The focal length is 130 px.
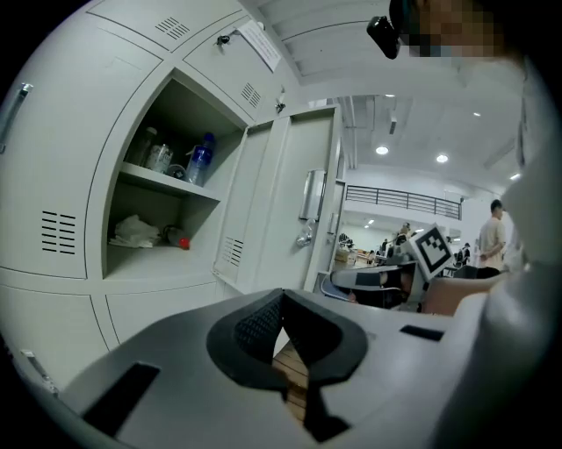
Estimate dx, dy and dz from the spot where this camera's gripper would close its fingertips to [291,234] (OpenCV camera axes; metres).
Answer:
(0.009, -0.034, 0.124)

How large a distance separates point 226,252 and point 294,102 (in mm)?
700

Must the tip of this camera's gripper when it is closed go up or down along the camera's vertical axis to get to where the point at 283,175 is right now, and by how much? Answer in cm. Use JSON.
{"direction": "up", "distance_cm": 15.0}

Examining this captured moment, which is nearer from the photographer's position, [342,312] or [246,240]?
[342,312]

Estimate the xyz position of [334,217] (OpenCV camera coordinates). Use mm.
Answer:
(228, -29, 552)

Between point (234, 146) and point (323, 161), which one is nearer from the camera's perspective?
point (323, 161)

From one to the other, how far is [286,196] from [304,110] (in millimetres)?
204

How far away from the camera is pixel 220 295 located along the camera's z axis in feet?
1.134

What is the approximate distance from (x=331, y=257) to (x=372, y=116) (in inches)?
218.84

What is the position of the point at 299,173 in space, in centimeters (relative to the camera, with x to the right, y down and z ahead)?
(3.4, -9.7, 24.4)

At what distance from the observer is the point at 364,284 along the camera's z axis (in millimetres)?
169

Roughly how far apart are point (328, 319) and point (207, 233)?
1.351 feet

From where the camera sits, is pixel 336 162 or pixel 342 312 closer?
pixel 342 312

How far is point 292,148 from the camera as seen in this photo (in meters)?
0.257

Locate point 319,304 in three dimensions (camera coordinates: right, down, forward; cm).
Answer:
(2.4, 5.2, 7.6)

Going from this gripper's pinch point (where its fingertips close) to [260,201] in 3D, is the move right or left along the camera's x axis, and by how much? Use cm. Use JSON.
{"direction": "left", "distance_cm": 5.1}

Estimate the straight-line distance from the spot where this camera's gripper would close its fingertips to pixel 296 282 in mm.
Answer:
119

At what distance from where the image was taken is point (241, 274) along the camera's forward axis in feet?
0.868

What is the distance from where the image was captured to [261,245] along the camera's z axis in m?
0.252

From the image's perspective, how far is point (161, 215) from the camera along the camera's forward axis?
458 mm

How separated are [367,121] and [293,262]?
19.409 ft

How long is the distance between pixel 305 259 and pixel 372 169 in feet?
22.507

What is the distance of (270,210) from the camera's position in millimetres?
256

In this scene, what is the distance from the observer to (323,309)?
0.069 metres

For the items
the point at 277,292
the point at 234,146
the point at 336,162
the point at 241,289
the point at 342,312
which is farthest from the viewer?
the point at 234,146

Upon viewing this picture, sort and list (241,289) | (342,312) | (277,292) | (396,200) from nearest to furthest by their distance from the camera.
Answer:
(342,312), (277,292), (241,289), (396,200)

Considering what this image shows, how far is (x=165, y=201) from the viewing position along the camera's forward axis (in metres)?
0.468
